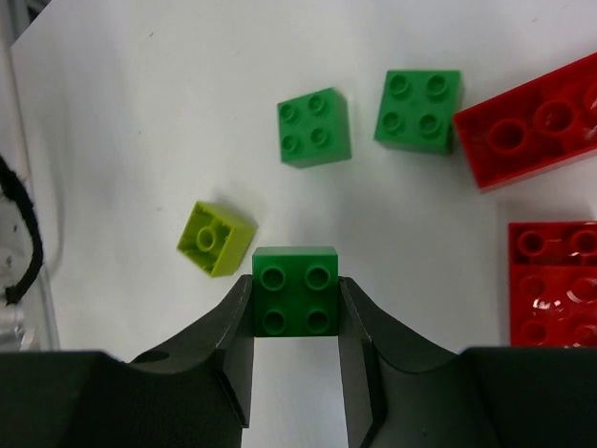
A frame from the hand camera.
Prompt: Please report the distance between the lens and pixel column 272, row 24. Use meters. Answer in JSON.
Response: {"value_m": 0.219}

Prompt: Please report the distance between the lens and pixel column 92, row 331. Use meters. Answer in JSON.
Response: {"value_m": 0.287}

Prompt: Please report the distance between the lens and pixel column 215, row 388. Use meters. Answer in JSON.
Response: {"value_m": 0.073}

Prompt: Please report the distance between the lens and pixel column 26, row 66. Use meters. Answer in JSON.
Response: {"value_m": 0.354}

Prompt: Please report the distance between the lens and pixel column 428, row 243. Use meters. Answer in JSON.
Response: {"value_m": 0.170}

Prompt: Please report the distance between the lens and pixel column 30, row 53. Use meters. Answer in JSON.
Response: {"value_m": 0.352}

